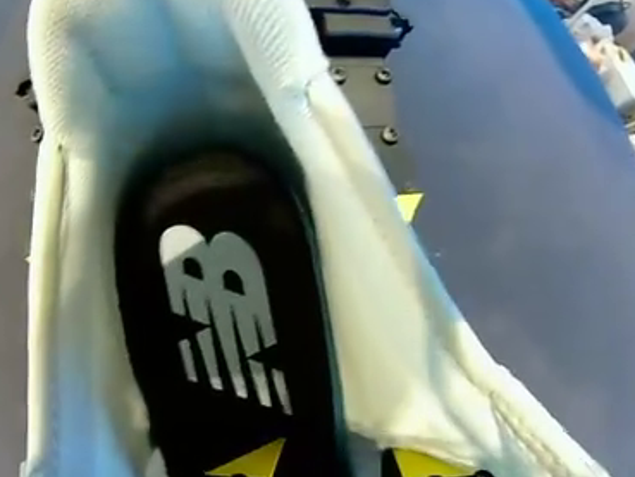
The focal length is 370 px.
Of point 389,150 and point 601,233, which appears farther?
point 601,233

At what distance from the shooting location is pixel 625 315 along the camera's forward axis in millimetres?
170

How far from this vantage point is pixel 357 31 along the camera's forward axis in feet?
0.311

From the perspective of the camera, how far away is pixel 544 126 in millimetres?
199

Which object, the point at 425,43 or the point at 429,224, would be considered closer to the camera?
the point at 429,224

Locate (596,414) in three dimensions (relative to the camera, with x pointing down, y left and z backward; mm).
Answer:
(94, -163, -147)

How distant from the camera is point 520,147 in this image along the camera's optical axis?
18.8 centimetres

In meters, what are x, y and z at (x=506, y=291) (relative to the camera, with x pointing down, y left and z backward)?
(0.023, -0.091, -0.158)

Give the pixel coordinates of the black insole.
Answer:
(224, 314)

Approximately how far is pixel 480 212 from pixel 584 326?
0.091 meters

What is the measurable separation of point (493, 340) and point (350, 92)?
0.407 ft

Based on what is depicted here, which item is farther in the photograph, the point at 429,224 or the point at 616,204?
the point at 616,204

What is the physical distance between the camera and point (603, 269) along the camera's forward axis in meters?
0.175

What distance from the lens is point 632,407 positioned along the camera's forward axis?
152 mm

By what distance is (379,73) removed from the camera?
0.102 meters

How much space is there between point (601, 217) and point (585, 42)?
200.9 cm

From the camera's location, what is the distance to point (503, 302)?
0.156 metres

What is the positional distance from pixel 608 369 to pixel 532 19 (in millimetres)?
297
